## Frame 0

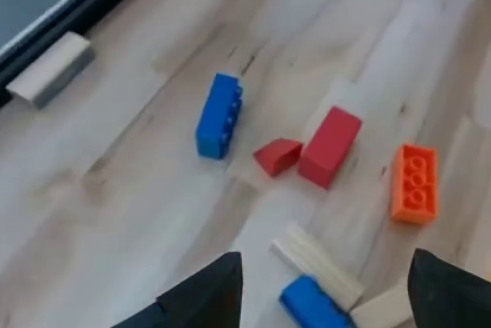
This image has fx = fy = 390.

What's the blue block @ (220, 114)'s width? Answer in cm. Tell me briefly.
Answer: A gripper closing on the blue block @ (220, 114) needs an opening of about 2.7 cm.
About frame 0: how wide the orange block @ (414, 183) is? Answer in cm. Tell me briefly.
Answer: The orange block @ (414, 183) has a width of 3.7 cm.
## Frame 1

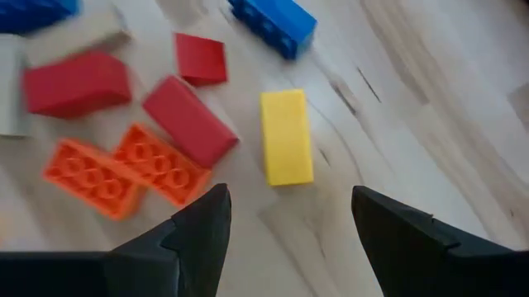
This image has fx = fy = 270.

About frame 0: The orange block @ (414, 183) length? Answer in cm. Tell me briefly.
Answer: The length of the orange block @ (414, 183) is about 6.9 cm.
